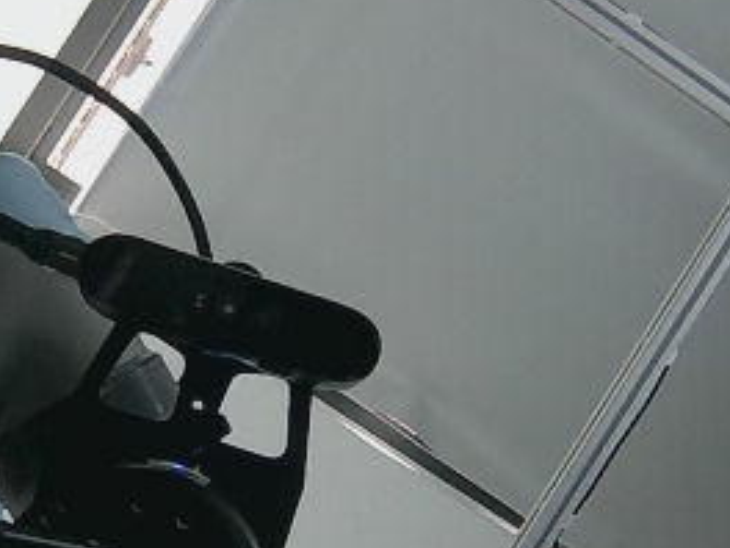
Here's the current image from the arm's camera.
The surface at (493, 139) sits 2653 mm from the camera.
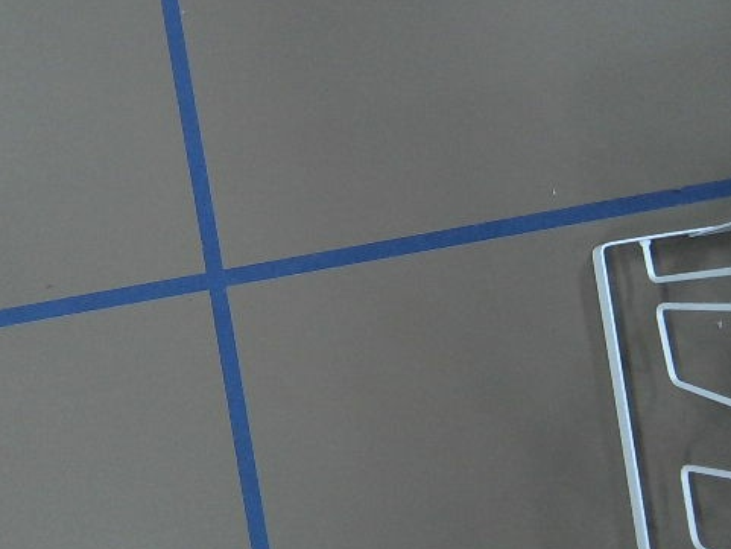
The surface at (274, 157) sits 411 mm from the camera.
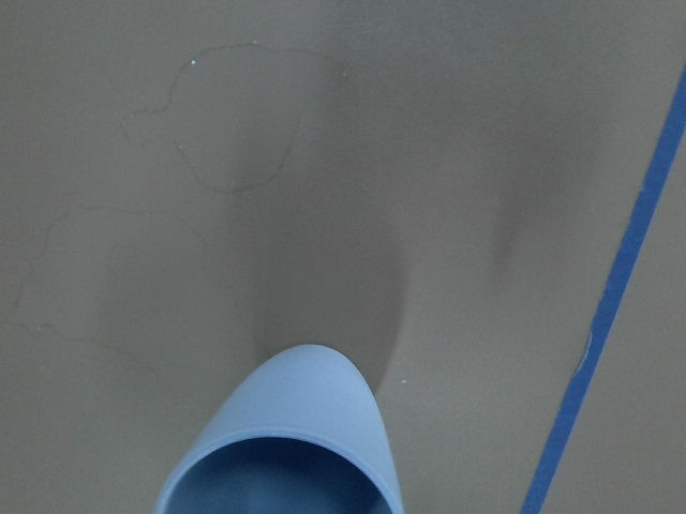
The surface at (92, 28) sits 227 mm from the camera.
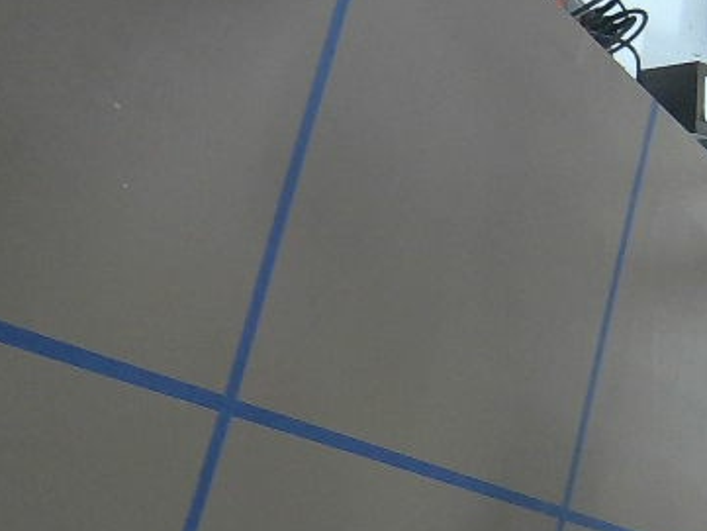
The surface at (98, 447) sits 476 mm from the camera.
